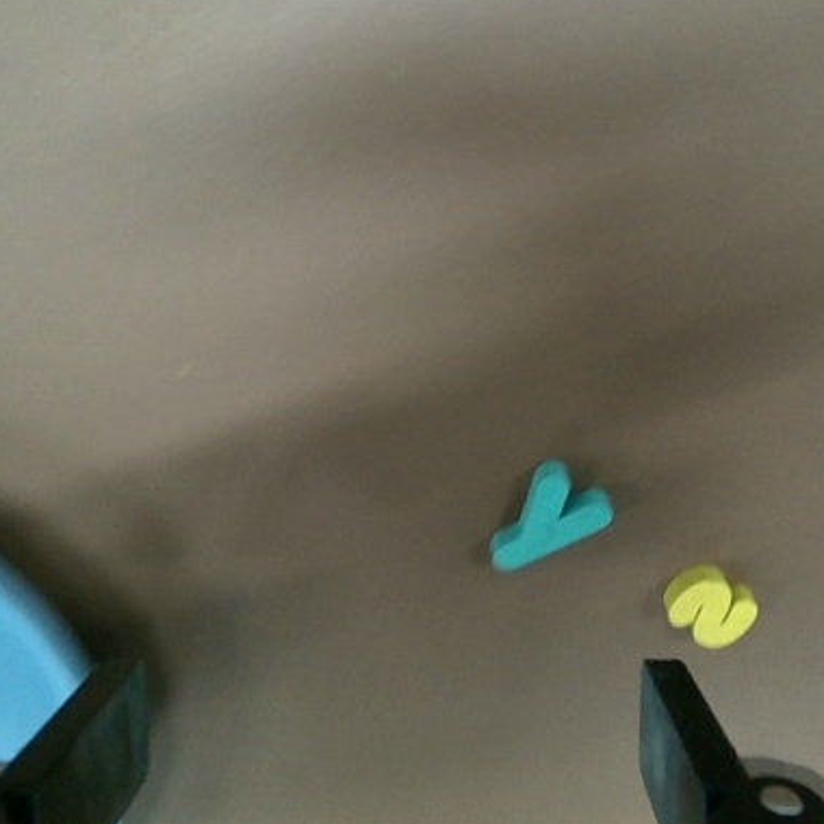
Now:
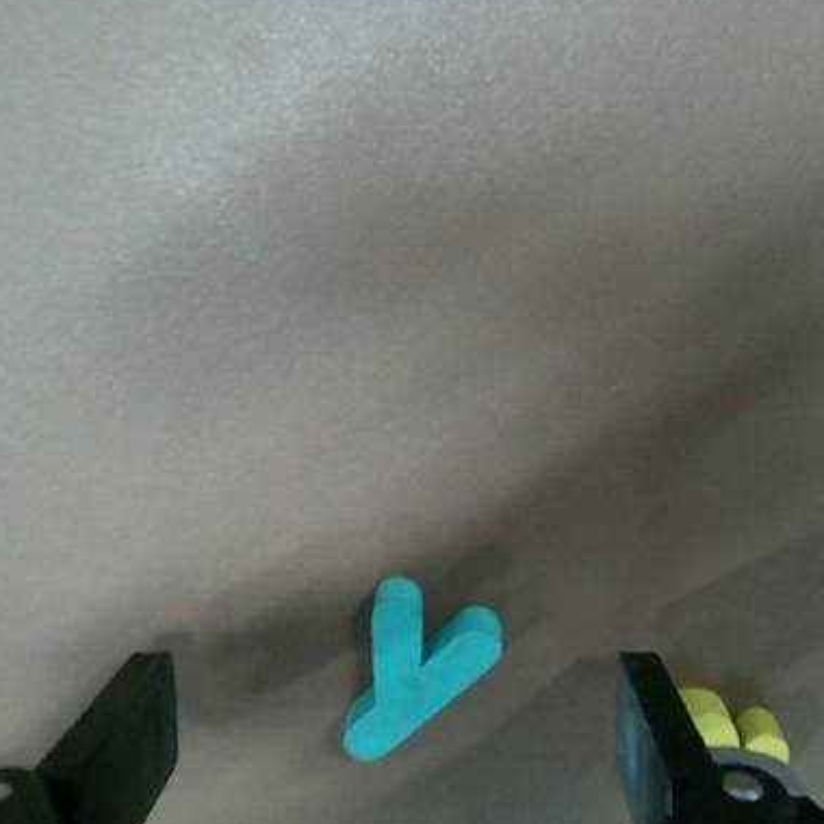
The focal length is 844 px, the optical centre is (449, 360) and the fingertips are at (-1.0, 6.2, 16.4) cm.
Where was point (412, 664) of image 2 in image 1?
[553, 517]
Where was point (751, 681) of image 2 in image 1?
[745, 566]
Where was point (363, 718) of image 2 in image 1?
[509, 544]
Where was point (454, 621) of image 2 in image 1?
[584, 494]
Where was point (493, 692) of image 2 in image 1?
[591, 543]
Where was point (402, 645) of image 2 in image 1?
[549, 503]
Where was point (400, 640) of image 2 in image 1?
[549, 500]
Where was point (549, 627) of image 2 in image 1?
[643, 509]
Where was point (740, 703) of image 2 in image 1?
[734, 578]
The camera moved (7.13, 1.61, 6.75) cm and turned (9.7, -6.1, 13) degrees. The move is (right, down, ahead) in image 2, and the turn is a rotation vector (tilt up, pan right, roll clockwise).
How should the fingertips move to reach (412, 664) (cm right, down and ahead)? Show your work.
Same point in image 1: (553, 517)
Lens distortion: small
With the camera's turn undone = (553, 517) rotated by (-9.7, 6.1, -13) degrees = (704, 635)
Parallax in x = 704 - 412 = 292 px
Pixels from centre = 704 - 449 = 255 px
Depth = (focal length · move right - pixels from centre · move ahead) / parallax = (844 · 7.13 - 255 · 6.75) / 292 = (6017.72 - 1721.25) / 292 = 4296.47 / 292 = 14.7 cm
Right of the camera = (x - centre x) · depth / focal length = (412 - 449) · 14.7 / 844 = -0.6 cm
Down from the camera = (y - centre y) · depth / focal length = (664 - 360) · 14.7 / 844 = 5.3 cm
From the fingertips = (right, down, depth) - fingertips = (-0.6, 5.3, 14.7) - (-1.0, 6.2, 16.4) = (0.4, -0.9, -1.7) cm
Between the fingers? maybe
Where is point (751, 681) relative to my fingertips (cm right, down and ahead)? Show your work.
Same point in image 1: (745, 566)
Lens distortion: small
With the camera's turn undone = (745, 566) rotated by (-9.7, 6.1, -13) degrees = (929, 646)
Parallax in x = 929 - 751 = 178 px
Pixels from centre = 929 - 449 = 480 px
Depth = (focal length · move right - pixels from centre · move ahead) / parallax = (844 · 7.13 - 480 · 6.75) / 178 = (6017.72 - 3240) / 178 = 2777.72 / 178 = 15.6 cm
Right of the camera = (x - centre x) · depth / focal length = (751 - 449) · 15.6 / 844 = 5.6 cm
Down from the camera = (y - centre y) · depth / focal length = (681 - 360) · 15.6 / 844 = 5.9 cm
From the fingertips = (right, down, depth) - fingertips = (5.6, 5.9, 15.6) - (-1.0, 6.2, 16.4) = (6.6, -0.3, -0.8) cm
Between the fingers? no
